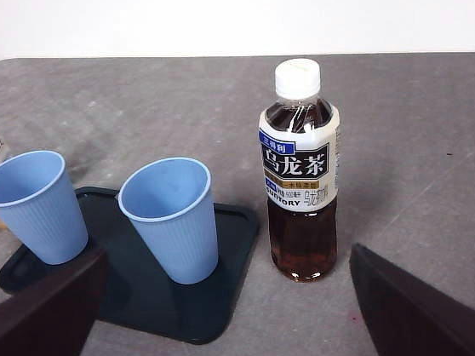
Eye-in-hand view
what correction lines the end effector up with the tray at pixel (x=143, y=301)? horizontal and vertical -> 8.4 cm to the left / 18.8 cm down
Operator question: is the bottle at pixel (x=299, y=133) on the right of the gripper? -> yes
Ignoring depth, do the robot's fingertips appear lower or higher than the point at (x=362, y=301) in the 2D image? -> higher
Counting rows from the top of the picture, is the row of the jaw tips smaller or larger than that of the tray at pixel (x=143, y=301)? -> smaller
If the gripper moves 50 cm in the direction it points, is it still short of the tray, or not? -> no
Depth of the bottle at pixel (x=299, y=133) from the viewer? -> 26.6 cm
